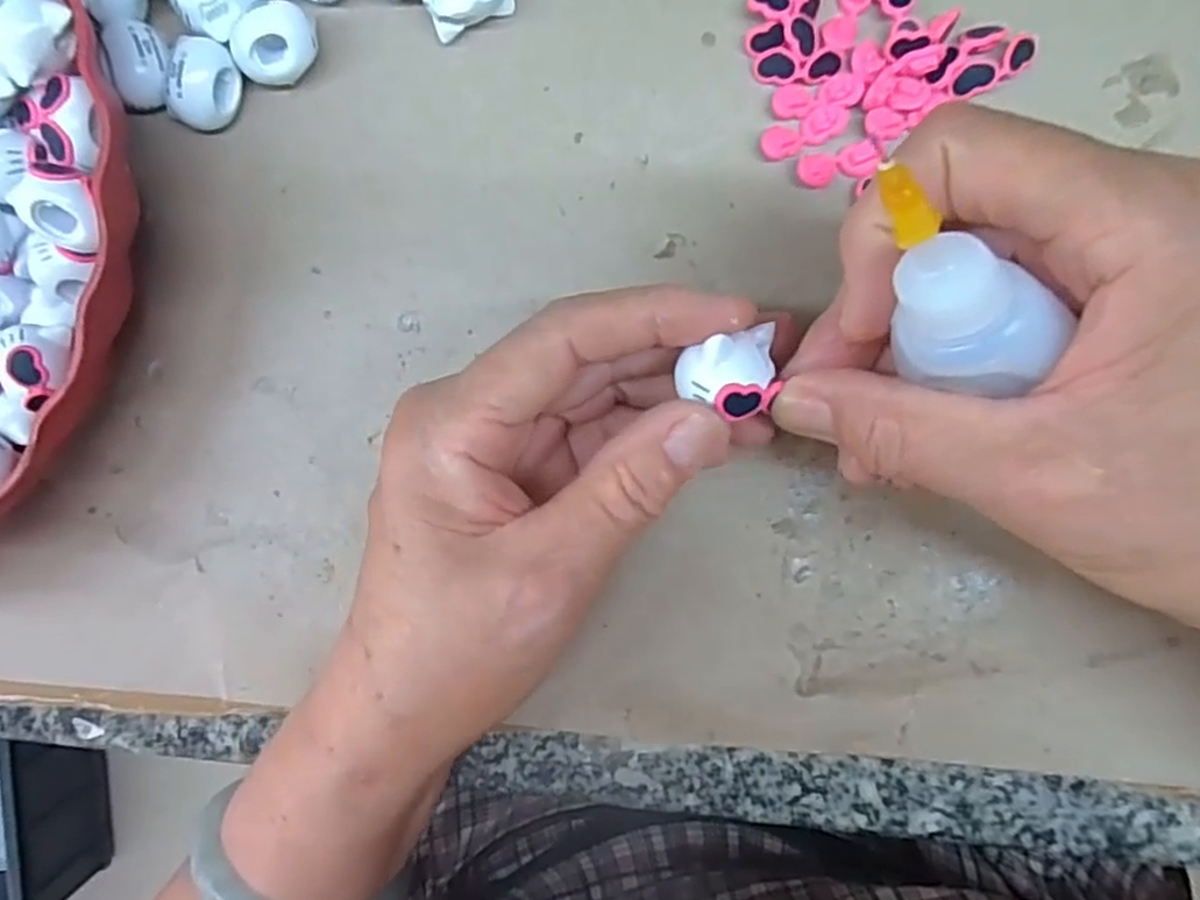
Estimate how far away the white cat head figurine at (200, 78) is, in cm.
23.2
